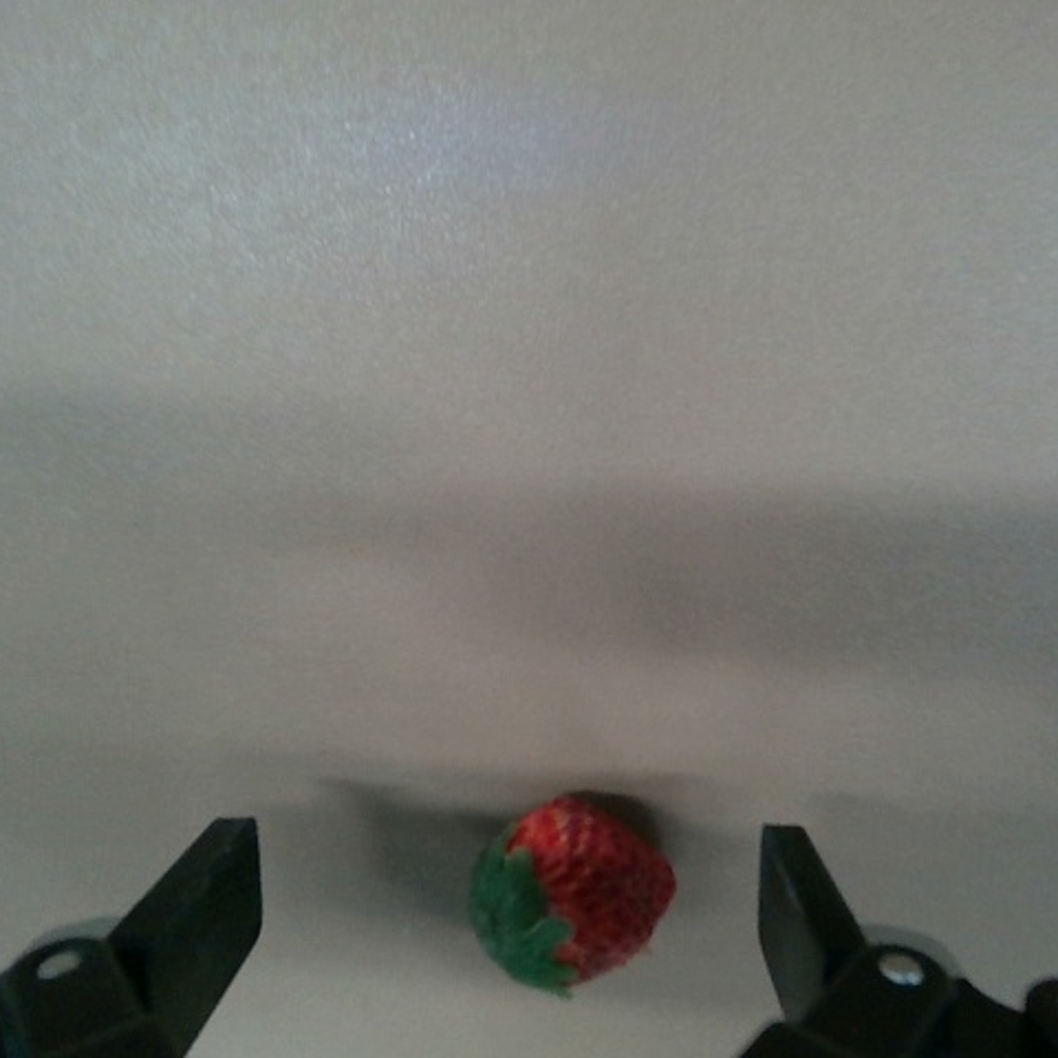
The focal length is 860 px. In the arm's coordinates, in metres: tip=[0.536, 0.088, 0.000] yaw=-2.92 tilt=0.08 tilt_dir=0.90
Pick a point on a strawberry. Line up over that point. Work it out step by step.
Strawberry: pixel (571, 891)
Spot straight below the gripper: (518, 842)
Gap right in the image: about 0.011 m
Gap up in the image: about 0.000 m
Image right, in the arm's axes = (cos(yaw), sin(yaw)) = (cos(-2.92), sin(-2.92)) = (-0.976, -0.220)
Image up, in the arm's axes = (-sin(yaw), cos(yaw)) = (0.220, -0.976)
Move = gap right * image right + gap up * image up = 0.011 * (-0.976, -0.220) + 0.000 * (0.220, -0.976) = (-0.011, -0.002) m
Target = tip + move = (0.536, 0.088) + (-0.011, -0.002) = (0.525, 0.086) m
Distance to move = sqrt((-0.011)^2 + (-0.002)^2) = 0.011 m
Lined up before the move (within 0.02 m)? 0.011 < 0.02, so yes
